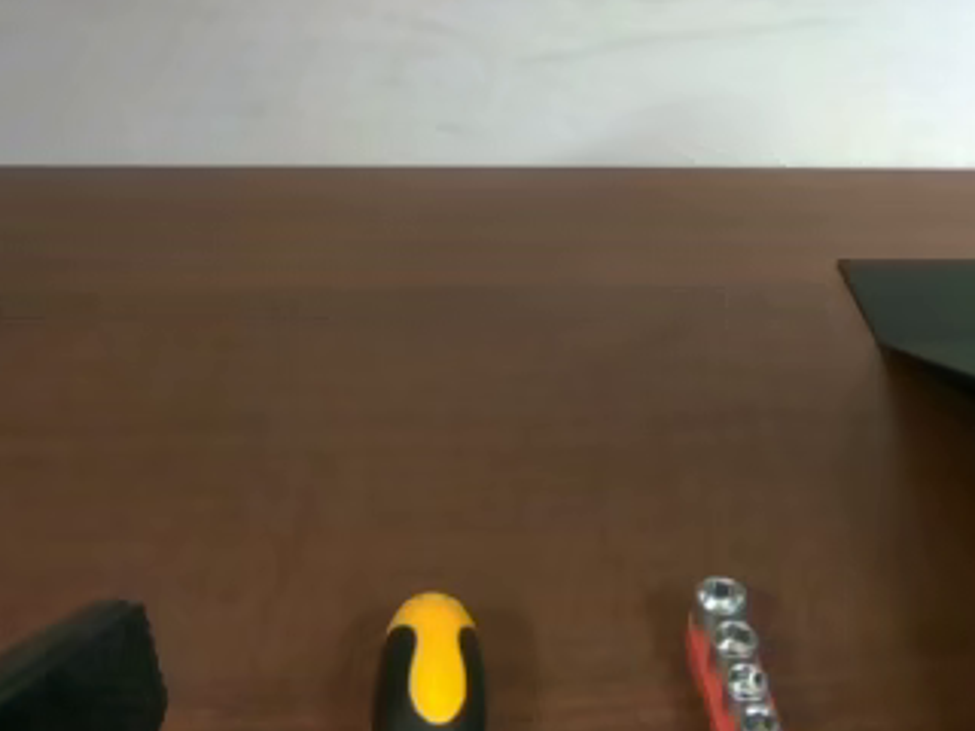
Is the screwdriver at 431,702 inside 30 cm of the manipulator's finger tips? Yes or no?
yes
